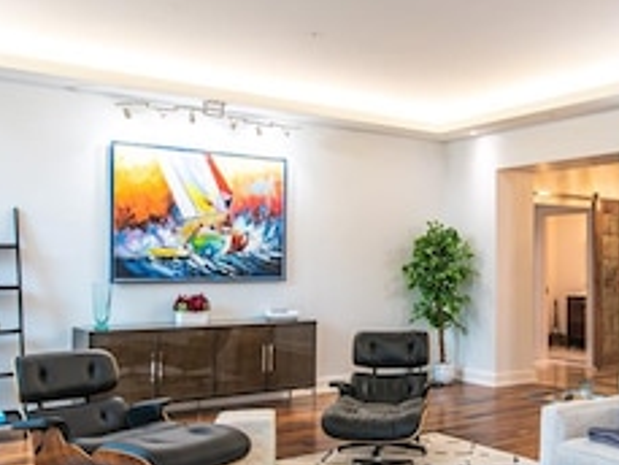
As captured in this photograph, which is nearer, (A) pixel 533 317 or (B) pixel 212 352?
(B) pixel 212 352

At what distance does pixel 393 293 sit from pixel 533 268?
169cm

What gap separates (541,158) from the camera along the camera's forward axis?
7.11 m

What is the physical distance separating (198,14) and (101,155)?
6.30 ft

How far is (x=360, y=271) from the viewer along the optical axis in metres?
7.91

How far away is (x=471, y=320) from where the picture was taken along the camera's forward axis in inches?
314

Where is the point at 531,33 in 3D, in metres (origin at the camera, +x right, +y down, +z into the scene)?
(1.58, -1.40, 5.18)

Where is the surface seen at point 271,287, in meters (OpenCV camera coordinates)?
(-0.29, 0.54, 7.48)

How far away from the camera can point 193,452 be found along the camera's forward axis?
12.3ft

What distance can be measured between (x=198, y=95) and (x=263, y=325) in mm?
2012

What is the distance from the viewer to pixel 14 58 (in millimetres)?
6135

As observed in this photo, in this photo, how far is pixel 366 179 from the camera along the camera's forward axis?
7960mm

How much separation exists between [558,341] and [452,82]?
5730mm

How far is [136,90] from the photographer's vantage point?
6496 mm

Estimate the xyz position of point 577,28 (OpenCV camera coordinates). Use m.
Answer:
(1.85, -1.41, 5.01)

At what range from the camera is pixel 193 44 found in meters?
5.99

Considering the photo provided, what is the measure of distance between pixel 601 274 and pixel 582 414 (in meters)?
6.33

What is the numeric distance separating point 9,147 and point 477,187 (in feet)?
14.1

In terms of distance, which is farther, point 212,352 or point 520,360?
point 520,360

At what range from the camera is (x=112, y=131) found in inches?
267

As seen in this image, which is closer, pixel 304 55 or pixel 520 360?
pixel 304 55
